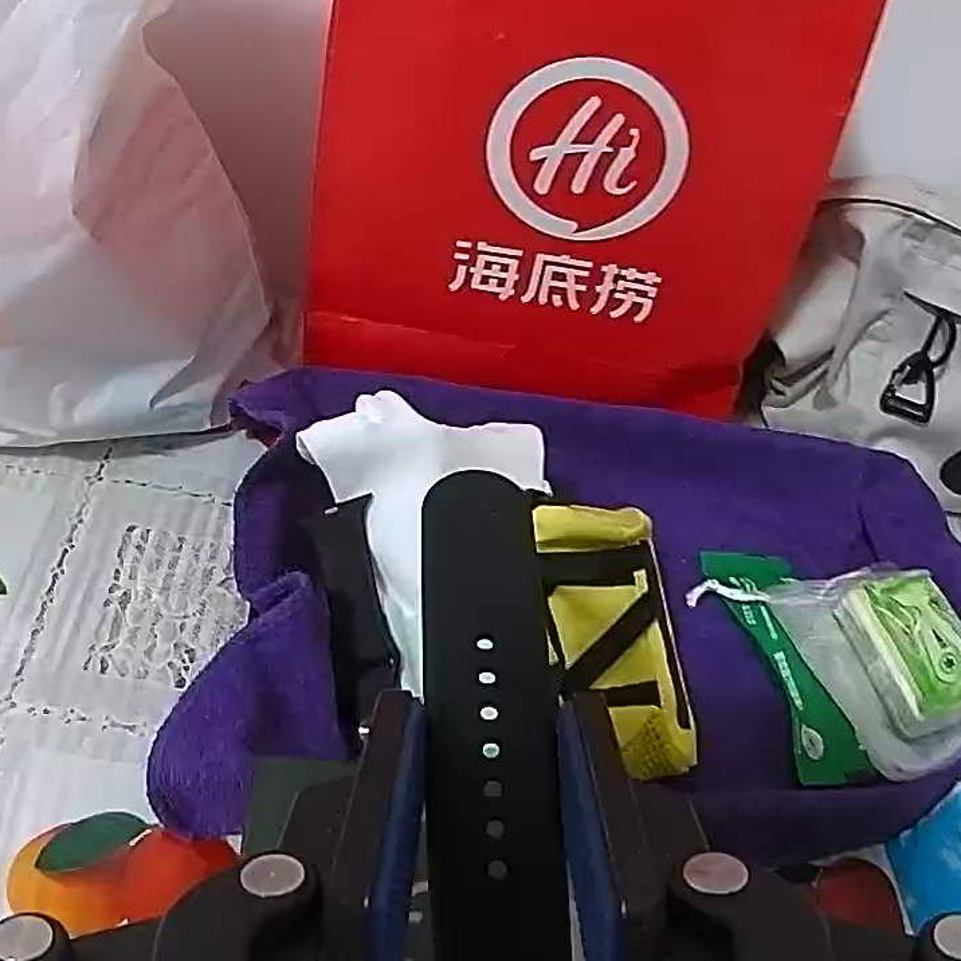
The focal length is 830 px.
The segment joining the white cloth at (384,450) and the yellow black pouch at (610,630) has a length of 0.10 meters.
